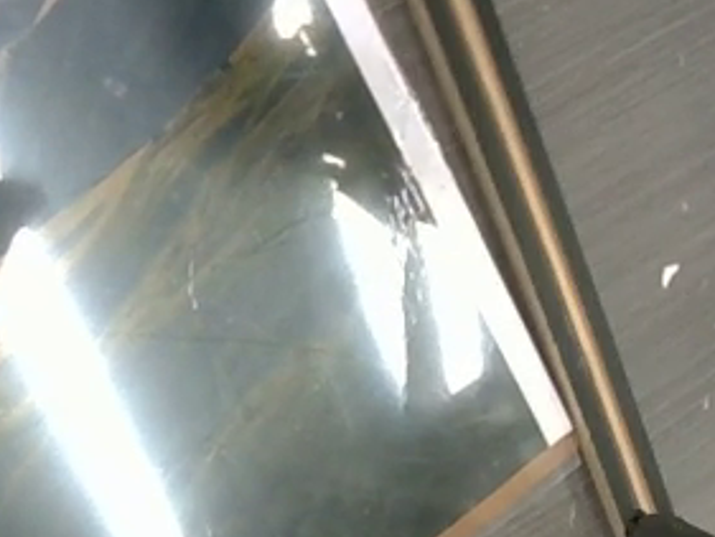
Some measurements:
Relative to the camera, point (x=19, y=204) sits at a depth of 32.5 centimetres.
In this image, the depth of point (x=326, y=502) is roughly 38.8 centimetres.
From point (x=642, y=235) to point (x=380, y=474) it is 14.2 centimetres.
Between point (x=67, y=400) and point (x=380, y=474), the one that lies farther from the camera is point (x=380, y=474).
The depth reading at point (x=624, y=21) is 41.9 centimetres.
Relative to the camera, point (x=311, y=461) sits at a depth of 38.2 centimetres.
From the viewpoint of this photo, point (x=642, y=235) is 43.9 centimetres away.
